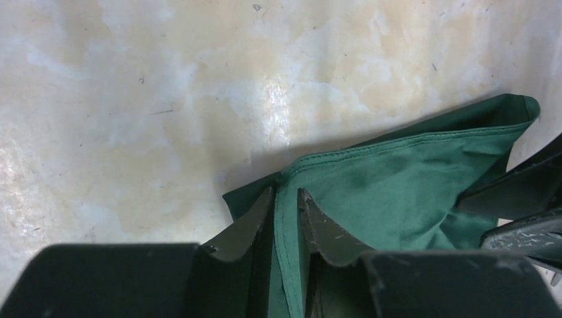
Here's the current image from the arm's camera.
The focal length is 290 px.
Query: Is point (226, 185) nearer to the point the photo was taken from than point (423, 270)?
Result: nope
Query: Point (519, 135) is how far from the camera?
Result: 217 mm
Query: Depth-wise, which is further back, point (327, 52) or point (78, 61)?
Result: point (327, 52)
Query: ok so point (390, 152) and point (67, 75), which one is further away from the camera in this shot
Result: point (390, 152)
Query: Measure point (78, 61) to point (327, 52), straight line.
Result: 117 mm
